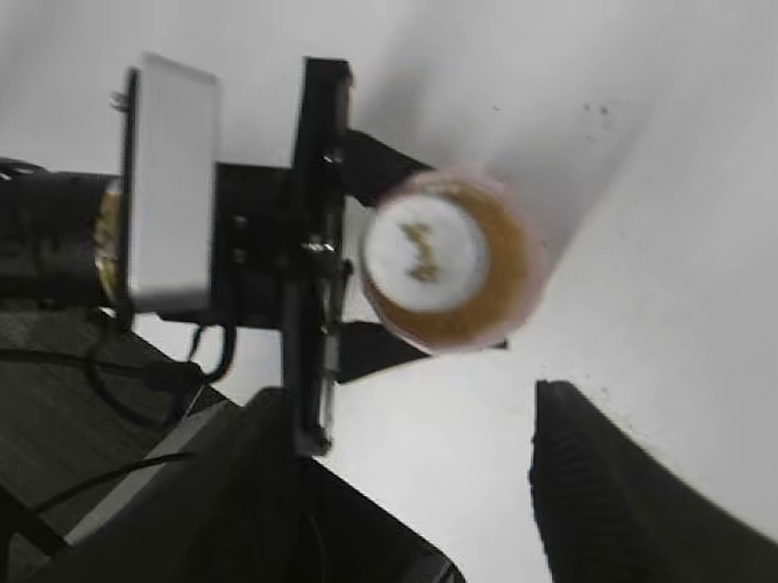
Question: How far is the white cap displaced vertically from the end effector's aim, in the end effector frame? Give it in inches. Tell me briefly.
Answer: Approximately 0.6 in up.

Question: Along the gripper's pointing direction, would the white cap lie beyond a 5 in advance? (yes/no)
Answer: No.

